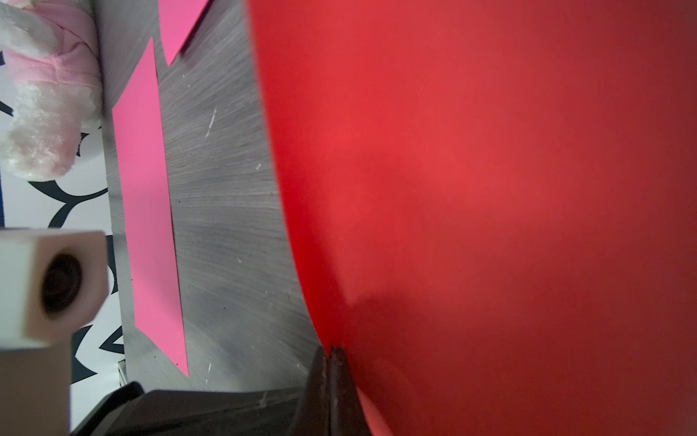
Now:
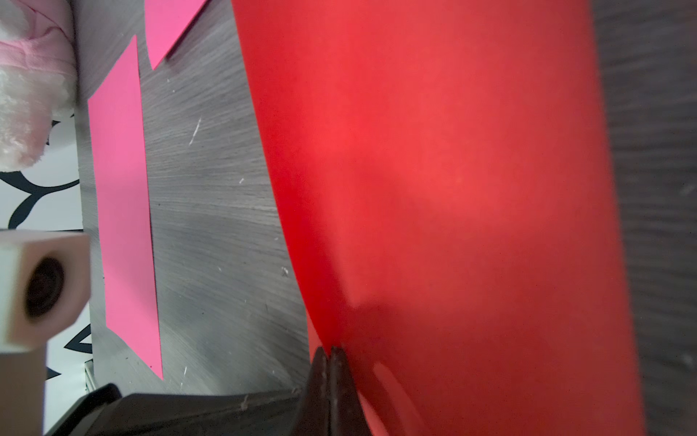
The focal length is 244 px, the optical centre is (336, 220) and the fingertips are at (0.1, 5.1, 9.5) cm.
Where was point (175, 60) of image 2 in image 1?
[190, 54]
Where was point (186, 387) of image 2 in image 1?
[211, 384]
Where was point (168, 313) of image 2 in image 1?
[192, 310]
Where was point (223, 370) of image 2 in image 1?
[247, 366]
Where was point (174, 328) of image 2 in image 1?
[198, 325]
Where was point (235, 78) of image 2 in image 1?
[248, 60]
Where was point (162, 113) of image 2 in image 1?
[179, 110]
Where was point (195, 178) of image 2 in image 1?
[213, 171]
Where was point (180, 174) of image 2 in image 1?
[198, 169]
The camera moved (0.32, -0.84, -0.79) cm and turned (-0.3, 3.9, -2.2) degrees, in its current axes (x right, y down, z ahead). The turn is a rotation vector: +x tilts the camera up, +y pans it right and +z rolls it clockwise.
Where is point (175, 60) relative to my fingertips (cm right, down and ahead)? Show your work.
Same point in image 1: (190, 54)
Lens distortion: small
Corrected for the turn = (190, 54) rotated by (0.3, -3.9, 2.2) degrees = (173, 39)
Parallax in y = 39 − 60 = -21 px
Pixels from centre = 39 − 220 = -181 px
Depth = (focal length × move down − pixels from centre × move ahead) ÷ parallax = (244 × (-0.84) − (-181) × (-0.79)) ÷ (-21) = (-204.96 − 142.99) ÷ (-21) = -347.95 ÷ (-21) = 16.6 cm
Right of the camera ≈ -10.9 cm
Down from the camera ≈ -10.2 cm
From the fingertips = (right, down, depth) − fingertips = (-10.9, -10.2, 16.6) − (0.1, 5.1, 9.5) = (-11.0, -15.3, 7.1) cm
Between the fingers? no
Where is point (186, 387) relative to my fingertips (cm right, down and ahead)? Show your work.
Same point in image 1: (211, 384)
Lens distortion: small
Corrected for the turn = (211, 384) rotated by (0.3, -3.9, 2.2) degrees = (183, 383)
Parallax in y = 383 − 387 = -4 px, too small to triangulate
Depth by eye ≈ 19.6 cm
Right of the camera ≈ -12.0 cm
Down from the camera ≈ 12.6 cm
From the fingertips = (right, down, depth) − fingertips = (-12.0, 12.6, 19.6) − (0.1, 5.1, 9.5) = (-12.1, 7.5, 10.1) cm
Between the fingers? no
